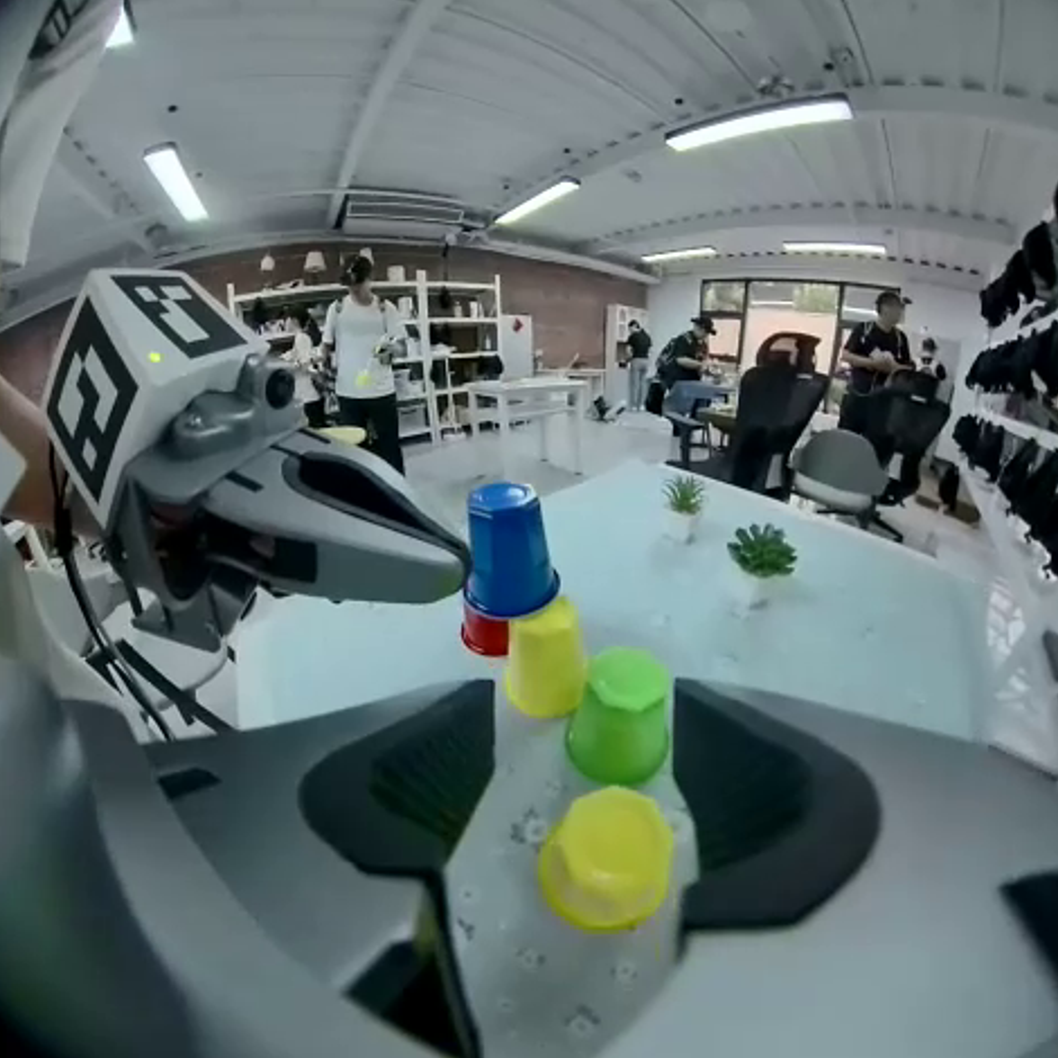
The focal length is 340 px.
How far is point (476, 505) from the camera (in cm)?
20.9
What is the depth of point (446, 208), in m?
2.829
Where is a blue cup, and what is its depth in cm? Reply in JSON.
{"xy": [516, 581], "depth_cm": 22.0}
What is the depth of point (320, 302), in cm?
267.8
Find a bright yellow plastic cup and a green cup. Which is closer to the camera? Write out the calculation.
Bright yellow plastic cup: at (545, 678), depth: about 22.6 cm
Green cup: at (620, 721), depth: about 16.9 cm
Compare the depths: 16.9 < 22.6
Answer: green cup
